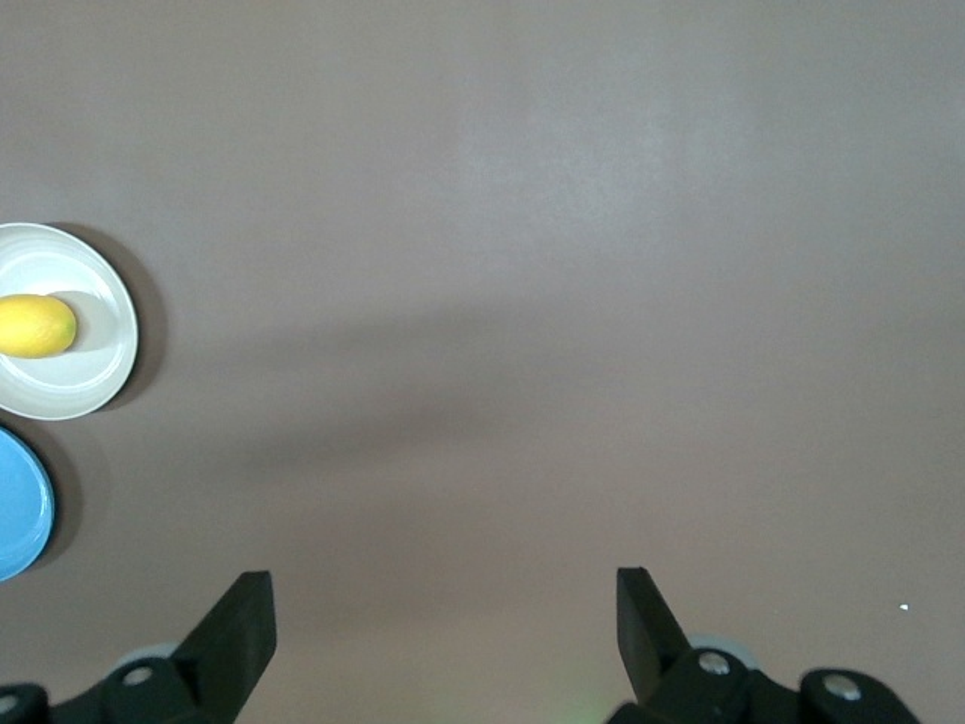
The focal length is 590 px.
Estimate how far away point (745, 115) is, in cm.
54.5
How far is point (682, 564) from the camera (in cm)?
63.9
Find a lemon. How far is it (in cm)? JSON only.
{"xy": [38, 325], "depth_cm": 55.5}
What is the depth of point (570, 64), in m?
0.540
